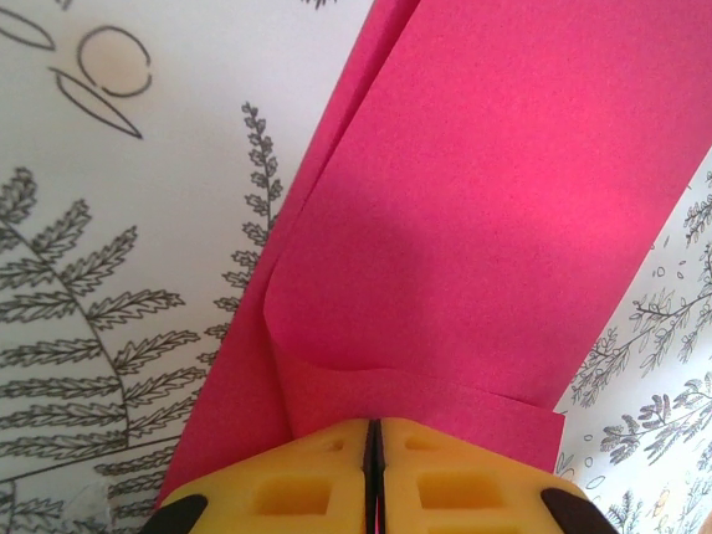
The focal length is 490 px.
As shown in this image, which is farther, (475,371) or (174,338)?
(475,371)

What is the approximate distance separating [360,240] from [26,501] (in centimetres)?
5.8

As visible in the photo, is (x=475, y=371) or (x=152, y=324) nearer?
(x=152, y=324)

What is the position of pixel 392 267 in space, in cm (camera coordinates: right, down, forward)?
(0.6, 0.0, 8.5)

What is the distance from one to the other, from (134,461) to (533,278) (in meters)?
0.08

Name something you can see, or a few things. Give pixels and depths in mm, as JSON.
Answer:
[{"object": "paper", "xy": [485, 186], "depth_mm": 90}]

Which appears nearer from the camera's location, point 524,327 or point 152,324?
point 152,324

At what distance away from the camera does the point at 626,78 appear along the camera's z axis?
0.10 meters

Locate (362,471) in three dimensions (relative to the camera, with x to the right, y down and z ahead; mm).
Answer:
(1, 29, 70)

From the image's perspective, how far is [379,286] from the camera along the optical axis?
8.5cm

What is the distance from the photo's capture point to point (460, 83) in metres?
0.08

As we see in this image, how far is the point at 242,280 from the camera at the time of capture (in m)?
0.07

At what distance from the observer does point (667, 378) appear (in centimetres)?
17.1

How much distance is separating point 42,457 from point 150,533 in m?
0.02

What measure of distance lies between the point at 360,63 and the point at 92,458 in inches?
2.62

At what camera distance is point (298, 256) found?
0.07 m

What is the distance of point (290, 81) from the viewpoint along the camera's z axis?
65 millimetres

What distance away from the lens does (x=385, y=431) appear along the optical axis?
8.2 cm
